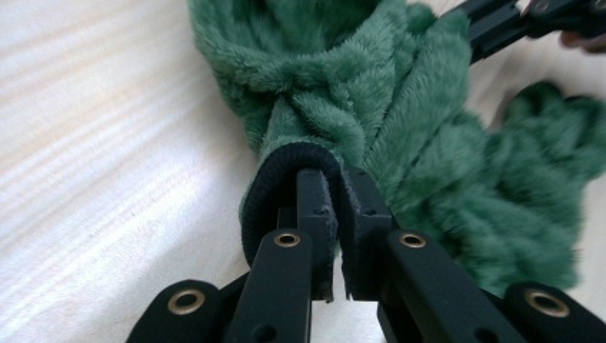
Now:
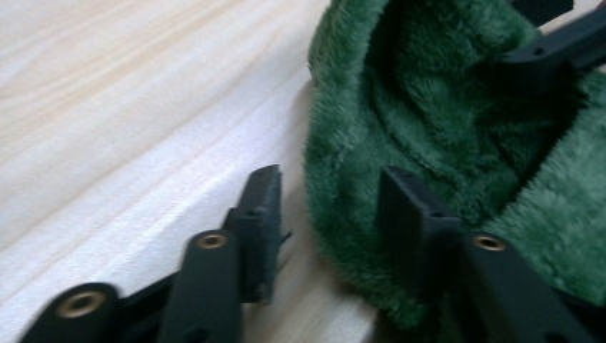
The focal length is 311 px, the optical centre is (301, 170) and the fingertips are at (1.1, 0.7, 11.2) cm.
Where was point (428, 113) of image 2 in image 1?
[282, 21]
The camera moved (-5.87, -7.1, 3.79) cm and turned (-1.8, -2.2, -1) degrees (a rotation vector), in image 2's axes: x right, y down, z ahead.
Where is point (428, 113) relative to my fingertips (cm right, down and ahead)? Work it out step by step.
Match in image 1: (282, 21)
Lens distortion: small
Without the rotation = (282, 21) rotated by (1.8, 2.2, 1) degrees = (296, 9)
Parallax in x = 296 - 428 = -132 px
Pixels from centre = 296 - 301 = -5 px
Depth = (focal length * move right - pixels from centre * move ahead) / parallax = (311 * (-5.87) - (-5) * 3.79) / (-132) = (-1825.57 - (-18.95)) / (-132) = -1806.62 / (-132) = 13.7 cm
Right of the camera = (x - centre x) * depth / focal length = (428 - 301) * 13.7 / 311 = 5.6 cm
Down from the camera = (y - centre y) * depth / focal length = (113 - 170) * 13.7 / 311 = -2.5 cm
Offset = (right, down, depth) - fingertips = (5.6, -2.5, 13.7) - (1.1, 0.7, 11.2) = (4.5, -3.2, 2.5) cm
Between the fingers? no
